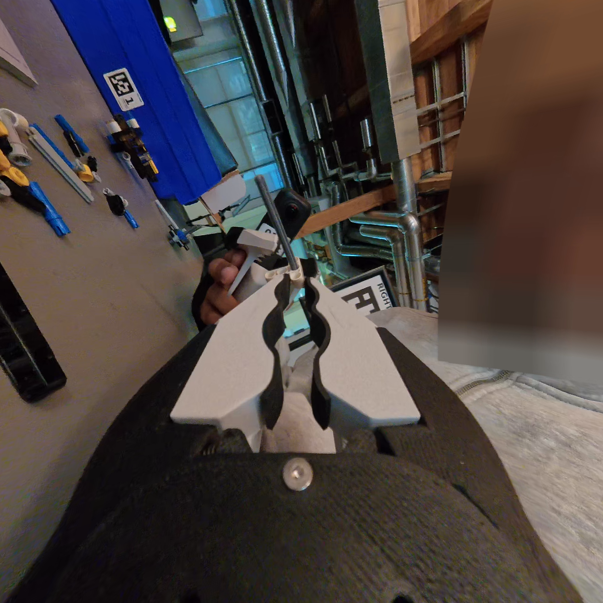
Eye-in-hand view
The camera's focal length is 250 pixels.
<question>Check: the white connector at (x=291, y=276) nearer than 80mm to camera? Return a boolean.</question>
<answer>False</answer>
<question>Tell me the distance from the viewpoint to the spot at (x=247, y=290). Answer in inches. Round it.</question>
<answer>About 10in.</answer>
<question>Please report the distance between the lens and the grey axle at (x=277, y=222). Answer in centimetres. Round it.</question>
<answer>About 13cm.</answer>
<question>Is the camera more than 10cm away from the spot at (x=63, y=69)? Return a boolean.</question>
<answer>True</answer>
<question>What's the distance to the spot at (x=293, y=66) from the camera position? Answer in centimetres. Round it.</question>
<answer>About 394cm.</answer>
